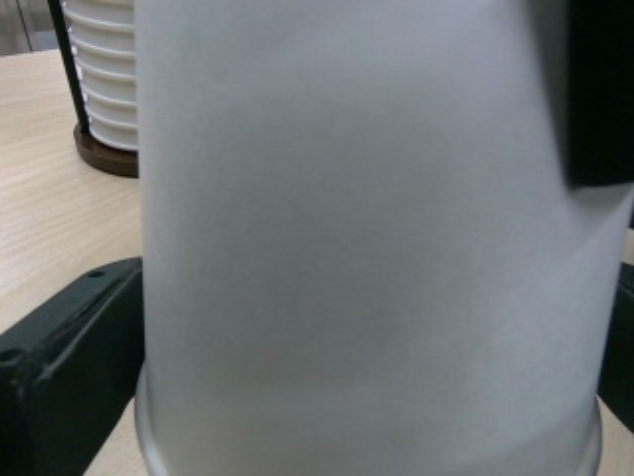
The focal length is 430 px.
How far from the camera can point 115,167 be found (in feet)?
0.92

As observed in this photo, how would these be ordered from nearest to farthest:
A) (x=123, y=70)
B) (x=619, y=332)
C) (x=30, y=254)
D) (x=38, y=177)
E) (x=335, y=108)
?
(x=335, y=108), (x=619, y=332), (x=30, y=254), (x=123, y=70), (x=38, y=177)

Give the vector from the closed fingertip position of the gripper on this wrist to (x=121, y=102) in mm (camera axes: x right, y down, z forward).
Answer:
(-130, -90, 148)

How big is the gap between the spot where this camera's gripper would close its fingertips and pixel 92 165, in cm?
24.2

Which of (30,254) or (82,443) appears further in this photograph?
(30,254)

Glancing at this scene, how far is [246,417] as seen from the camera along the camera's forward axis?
0.204 feet

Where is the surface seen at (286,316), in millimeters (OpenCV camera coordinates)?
(-4, 10, 56)

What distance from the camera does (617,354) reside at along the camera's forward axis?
0.07 meters

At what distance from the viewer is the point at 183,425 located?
0.07m

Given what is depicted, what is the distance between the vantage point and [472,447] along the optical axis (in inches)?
2.36

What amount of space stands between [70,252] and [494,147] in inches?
9.04

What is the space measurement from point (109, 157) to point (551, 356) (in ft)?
0.92

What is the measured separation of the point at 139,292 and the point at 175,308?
2.1 centimetres

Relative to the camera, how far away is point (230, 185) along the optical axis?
0.175 feet

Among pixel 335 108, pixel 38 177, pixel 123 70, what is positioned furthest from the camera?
pixel 38 177

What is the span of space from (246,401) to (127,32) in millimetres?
242

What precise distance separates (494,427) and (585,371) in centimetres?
1.8

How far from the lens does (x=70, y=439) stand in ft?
0.21

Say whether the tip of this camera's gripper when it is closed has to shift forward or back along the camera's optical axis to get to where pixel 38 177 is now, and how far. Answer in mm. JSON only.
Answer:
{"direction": "forward", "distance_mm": 159}

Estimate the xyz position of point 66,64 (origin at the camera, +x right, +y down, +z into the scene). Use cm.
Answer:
(-15.5, -10.8, 26.7)

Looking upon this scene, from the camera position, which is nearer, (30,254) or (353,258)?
(353,258)

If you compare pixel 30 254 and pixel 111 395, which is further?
pixel 30 254

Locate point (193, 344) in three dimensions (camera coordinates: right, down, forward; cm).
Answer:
(-1.8, 1.6, 6.3)

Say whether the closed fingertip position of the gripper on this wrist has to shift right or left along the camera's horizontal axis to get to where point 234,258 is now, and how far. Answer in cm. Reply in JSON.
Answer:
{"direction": "left", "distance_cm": 2.2}

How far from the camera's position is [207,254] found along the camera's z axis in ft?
0.19

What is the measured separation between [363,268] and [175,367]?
0.116 feet

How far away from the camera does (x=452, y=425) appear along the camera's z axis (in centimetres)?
5.9
